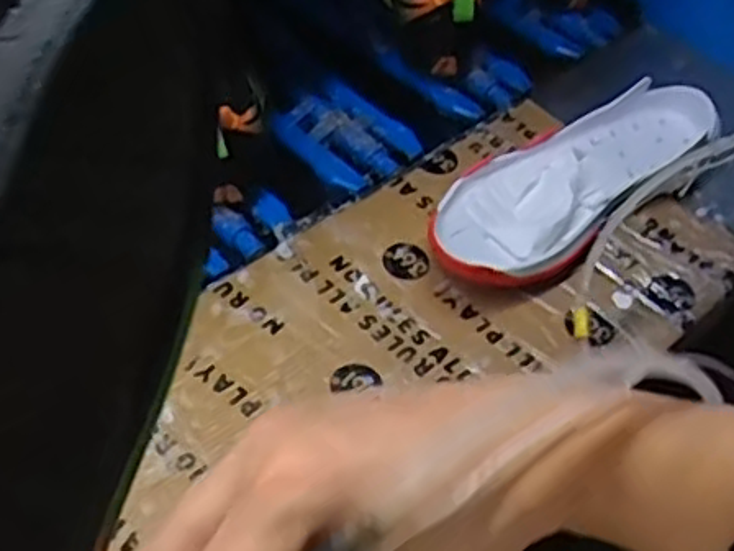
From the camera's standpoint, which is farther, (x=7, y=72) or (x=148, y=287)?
(x=148, y=287)

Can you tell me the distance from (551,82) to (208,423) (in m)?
0.447

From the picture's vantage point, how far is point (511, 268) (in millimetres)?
624

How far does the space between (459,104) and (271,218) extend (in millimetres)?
200

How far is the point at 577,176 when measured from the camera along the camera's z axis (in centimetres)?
66.5

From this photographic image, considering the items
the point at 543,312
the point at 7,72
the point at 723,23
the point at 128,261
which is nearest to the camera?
the point at 7,72

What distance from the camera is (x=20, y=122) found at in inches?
9.16

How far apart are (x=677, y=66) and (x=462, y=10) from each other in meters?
0.209

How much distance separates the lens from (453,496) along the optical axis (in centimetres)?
25.6

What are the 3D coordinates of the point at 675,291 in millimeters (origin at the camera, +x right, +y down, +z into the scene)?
(212, 11, 647)

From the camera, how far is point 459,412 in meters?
0.280

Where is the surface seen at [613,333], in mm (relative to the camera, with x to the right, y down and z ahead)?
(163, 39, 623)

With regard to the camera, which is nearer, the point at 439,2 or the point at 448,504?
the point at 448,504

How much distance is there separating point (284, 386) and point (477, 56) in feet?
1.246

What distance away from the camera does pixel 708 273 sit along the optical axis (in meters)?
0.659

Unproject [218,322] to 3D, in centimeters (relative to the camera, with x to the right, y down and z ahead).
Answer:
(-9.6, 3.0, 60.5)

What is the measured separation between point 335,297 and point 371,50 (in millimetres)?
298

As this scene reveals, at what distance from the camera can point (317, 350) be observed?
1.969 feet

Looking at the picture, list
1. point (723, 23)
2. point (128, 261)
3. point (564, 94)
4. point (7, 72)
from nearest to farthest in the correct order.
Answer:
point (7, 72), point (128, 261), point (564, 94), point (723, 23)

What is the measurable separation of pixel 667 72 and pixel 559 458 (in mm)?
596

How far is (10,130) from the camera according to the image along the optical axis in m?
0.233

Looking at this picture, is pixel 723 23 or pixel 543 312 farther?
pixel 723 23

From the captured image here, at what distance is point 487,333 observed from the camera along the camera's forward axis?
620mm
